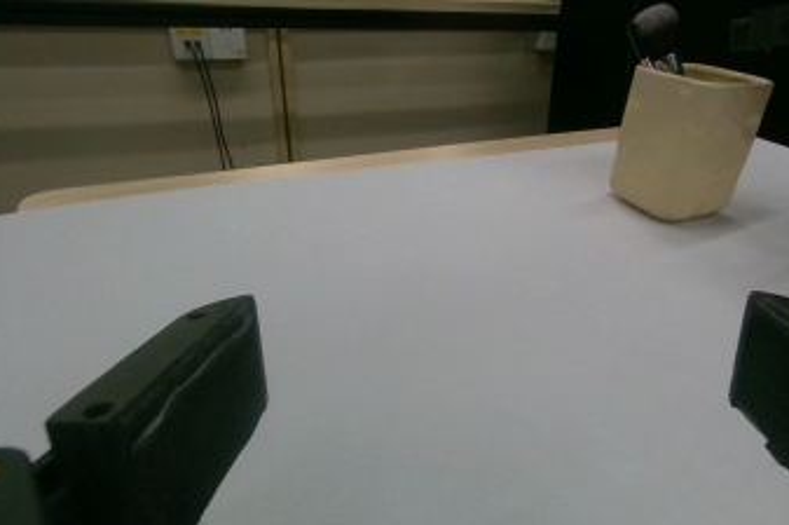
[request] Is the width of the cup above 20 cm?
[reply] no
